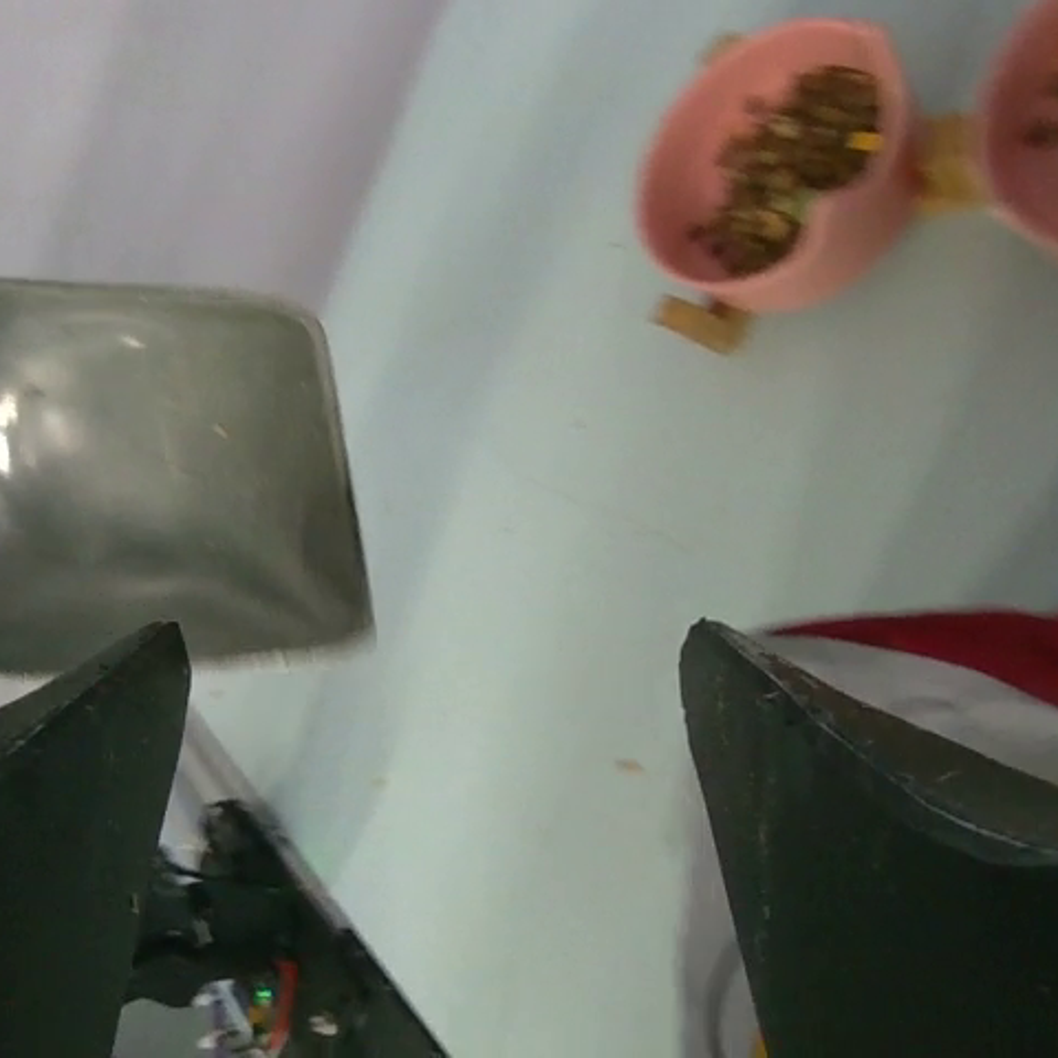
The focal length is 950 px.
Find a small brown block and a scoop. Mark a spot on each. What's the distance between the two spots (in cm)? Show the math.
Small brown block: pixel (713, 320), depth ≈ 45.9 cm
Scoop: pixel (82, 474), depth ≈ 19.5 cm
Gap across the image ≈ 22.6 cm
Depth gap = 45.9 - 19.5 = 26.4 cm
Straight-line distance = √(gap across the image² + depth gap²) = √(22.6² + 26.4²) = 34.8 cm
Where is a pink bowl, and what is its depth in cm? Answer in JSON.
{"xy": [854, 219], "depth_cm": 38.6}
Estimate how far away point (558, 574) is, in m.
0.531
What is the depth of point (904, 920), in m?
0.080
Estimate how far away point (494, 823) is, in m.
0.530
